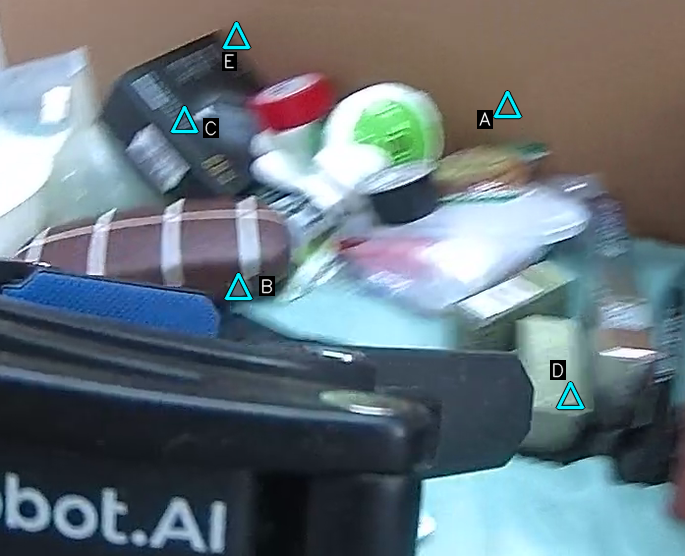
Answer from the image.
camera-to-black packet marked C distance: 419 mm
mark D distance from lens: 269 mm
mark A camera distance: 401 mm
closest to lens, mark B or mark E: mark B
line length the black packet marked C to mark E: 91 mm
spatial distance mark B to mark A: 181 mm
